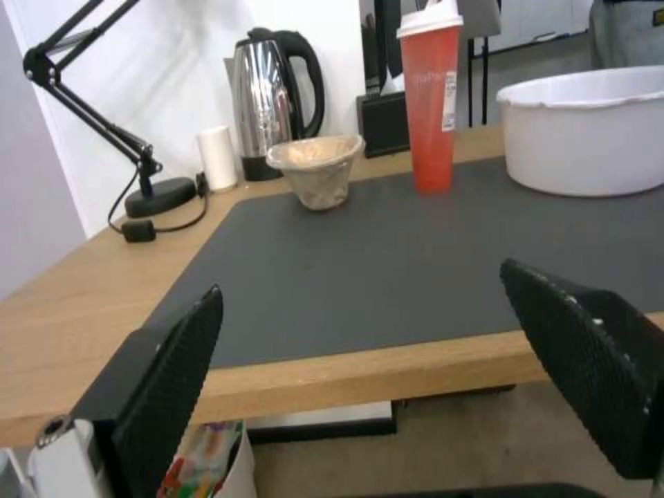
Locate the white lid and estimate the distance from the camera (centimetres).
(430, 21), 42.3 cm

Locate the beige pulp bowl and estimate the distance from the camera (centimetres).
(317, 169), 45.7 cm

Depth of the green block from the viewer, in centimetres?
I can't find the green block in this picture.

